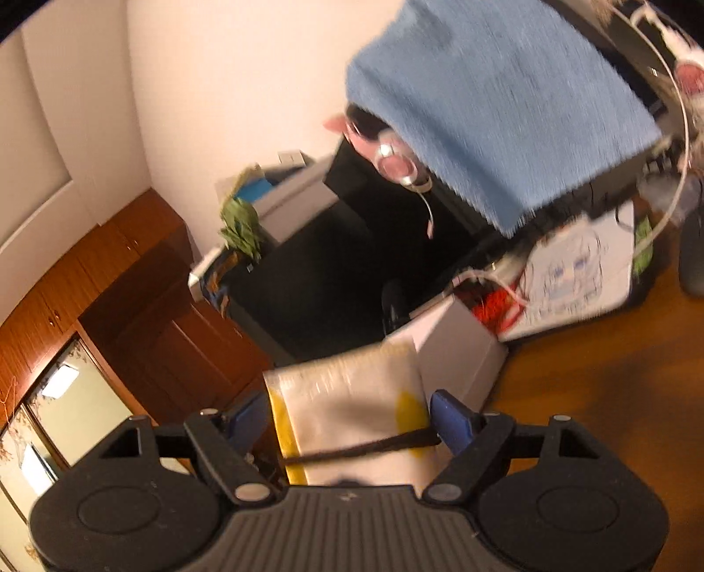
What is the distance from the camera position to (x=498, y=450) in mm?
69

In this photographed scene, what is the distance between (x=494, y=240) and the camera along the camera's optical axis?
0.521 m

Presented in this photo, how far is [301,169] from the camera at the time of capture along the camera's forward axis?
2.699 feet

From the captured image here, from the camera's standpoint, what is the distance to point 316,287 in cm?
67.1

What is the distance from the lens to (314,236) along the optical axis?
702 millimetres

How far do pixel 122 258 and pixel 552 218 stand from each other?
2.251 meters

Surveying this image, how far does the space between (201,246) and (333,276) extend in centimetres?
172.0

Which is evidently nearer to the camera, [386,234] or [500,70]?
[500,70]

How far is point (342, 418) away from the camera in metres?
0.157

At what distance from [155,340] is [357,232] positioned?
213.0 centimetres

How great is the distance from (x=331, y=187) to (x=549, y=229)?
477 millimetres

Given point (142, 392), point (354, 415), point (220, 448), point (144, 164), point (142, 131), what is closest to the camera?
point (220, 448)

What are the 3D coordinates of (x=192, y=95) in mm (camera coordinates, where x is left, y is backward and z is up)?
(625, -959, 893)

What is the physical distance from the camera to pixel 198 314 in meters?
2.365

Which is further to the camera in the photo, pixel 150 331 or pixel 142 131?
pixel 150 331

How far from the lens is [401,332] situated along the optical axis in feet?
1.804

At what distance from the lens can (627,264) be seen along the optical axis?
0.232m

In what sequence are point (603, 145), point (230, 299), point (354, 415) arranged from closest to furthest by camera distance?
1. point (354, 415)
2. point (603, 145)
3. point (230, 299)

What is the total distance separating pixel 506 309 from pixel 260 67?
2.926 feet

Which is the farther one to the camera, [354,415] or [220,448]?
[354,415]

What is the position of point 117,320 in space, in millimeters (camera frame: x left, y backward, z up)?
(1705, -1970, -3)

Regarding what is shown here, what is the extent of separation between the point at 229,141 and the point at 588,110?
115.7 centimetres

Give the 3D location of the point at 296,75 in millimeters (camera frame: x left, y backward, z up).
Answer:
(137, -667, 635)
